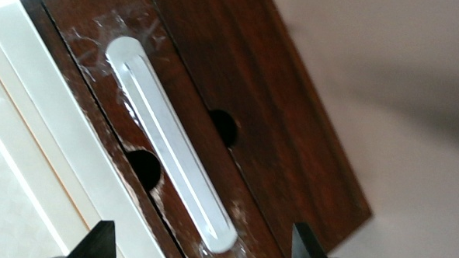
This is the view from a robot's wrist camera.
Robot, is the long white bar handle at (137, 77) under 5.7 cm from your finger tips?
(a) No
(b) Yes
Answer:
a
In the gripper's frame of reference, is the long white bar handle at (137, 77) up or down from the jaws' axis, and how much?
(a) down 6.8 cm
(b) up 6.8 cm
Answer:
b
